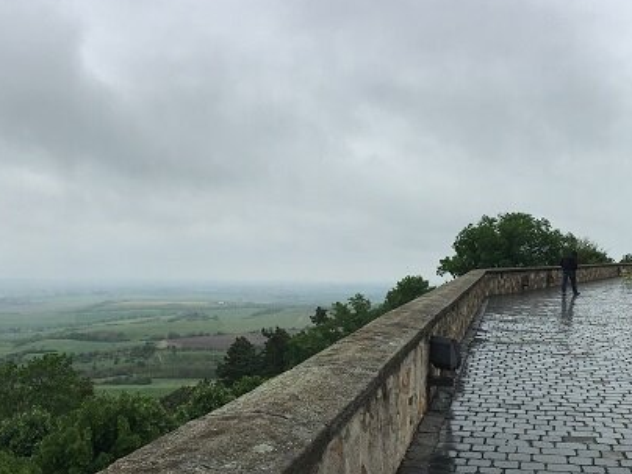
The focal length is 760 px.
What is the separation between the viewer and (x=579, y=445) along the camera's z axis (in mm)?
6418

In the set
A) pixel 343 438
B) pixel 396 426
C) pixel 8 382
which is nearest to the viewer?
pixel 343 438

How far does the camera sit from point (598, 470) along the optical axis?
5737 millimetres

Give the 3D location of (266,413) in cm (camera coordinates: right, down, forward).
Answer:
(-22, 77, 328)

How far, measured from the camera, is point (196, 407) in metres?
29.9

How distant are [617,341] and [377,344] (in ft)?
30.0

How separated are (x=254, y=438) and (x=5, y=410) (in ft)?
130

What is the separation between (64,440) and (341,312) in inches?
1545

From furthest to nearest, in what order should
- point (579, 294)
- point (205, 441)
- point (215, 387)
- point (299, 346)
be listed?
point (299, 346), point (215, 387), point (579, 294), point (205, 441)

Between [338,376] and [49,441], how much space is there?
19.6 meters

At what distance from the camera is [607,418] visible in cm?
748

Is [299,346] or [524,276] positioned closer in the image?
[524,276]

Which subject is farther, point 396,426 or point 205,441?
point 396,426

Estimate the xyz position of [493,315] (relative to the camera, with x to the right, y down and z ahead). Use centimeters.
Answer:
(396, 178, 1753)

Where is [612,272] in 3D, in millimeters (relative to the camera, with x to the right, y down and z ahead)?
(15163, 1904, 40814)

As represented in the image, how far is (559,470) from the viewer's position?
5.71 metres

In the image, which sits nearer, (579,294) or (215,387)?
(579,294)

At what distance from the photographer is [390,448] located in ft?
17.0

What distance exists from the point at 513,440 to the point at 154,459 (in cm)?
459

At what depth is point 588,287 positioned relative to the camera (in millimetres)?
31603

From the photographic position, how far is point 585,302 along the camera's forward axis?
22.5 meters

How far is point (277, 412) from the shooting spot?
10.9 feet

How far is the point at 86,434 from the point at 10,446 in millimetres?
8310
